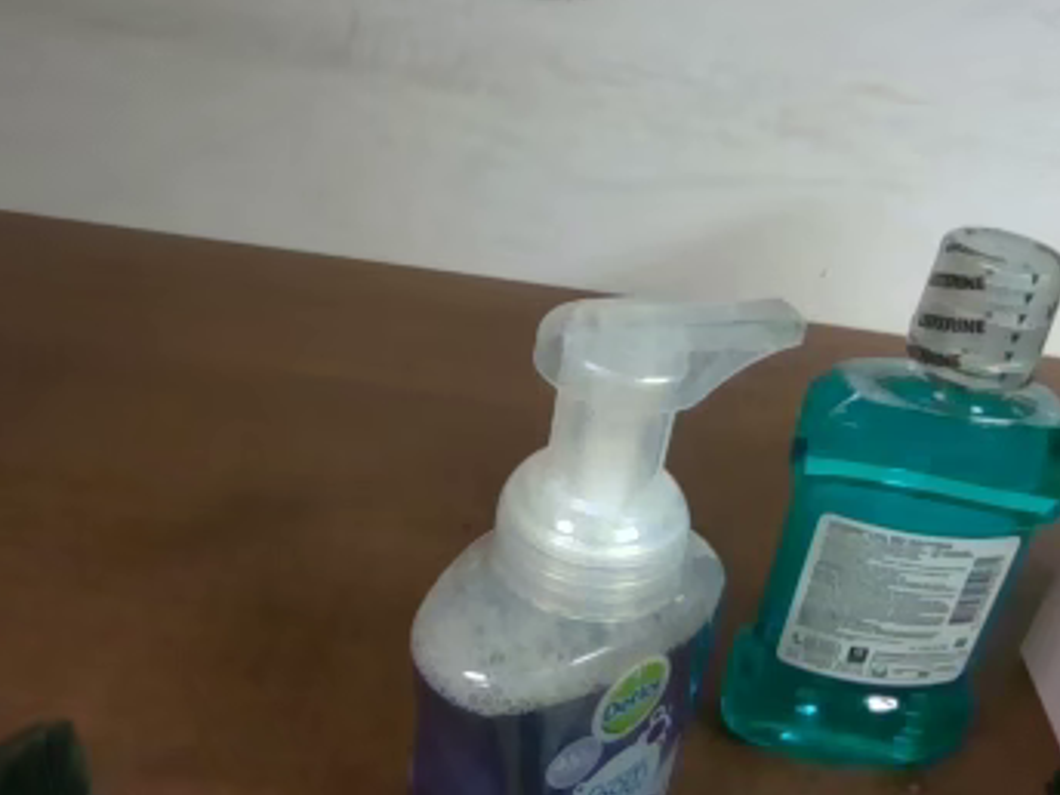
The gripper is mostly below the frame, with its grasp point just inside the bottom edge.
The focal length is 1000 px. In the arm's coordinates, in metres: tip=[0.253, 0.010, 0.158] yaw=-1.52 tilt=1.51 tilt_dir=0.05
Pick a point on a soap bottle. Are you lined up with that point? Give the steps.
Soap bottle: pixel (562, 639)
Where the gripper would land, going straight down: below the picture
Error right in the picture ~ 0.005 m
Error up in the picture ~ 0.089 m
Picture right, in the arm's axes = (cos(yaw), sin(yaw)) = (cos(-1.52), sin(-1.52)) = (0.051, -0.999)
Picture up, in the arm's axes = (-sin(yaw), cos(yaw)) = (0.999, 0.051)
Move = error right * picture right + error up * picture up = 0.005 * (0.051, -0.999) + 0.089 * (0.999, 0.051) = (0.089, 0.000) m
New position = tip + move = (0.253, 0.010) + (0.089, 0.000) = (0.342, 0.010) m
Length of the move = sqrt(0.089**2 + 0.000**2) = 0.089 m
Lined up (within 0.02 m)? 0.089 >= 0.02, so no
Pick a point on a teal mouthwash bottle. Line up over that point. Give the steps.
Teal mouthwash bottle: pixel (938, 448)
Where the gripper would land, going straight down: below the picture
Error right in the picture ~ 0.097 m
Error up in the picture ~ 0.153 m
Picture right, in the arm's axes = (cos(yaw), sin(yaw)) = (cos(-1.52), sin(-1.52)) = (0.051, -0.999)
Picture up, in the arm's axes = (-sin(yaw), cos(yaw)) = (0.999, 0.051)
Move = error right * picture right + error up * picture up = 0.097 * (0.051, -0.999) + 0.153 * (0.999, 0.051) = (0.158, -0.089) m
New position = tip + move = (0.253, 0.010) + (0.158, -0.089) = (0.411, -0.079) m
Length of the move = sqrt(0.158**2 + (-0.089)**2) = 0.181 m
Already lined up (within 0.02 m)? 0.181 >= 0.02, so no
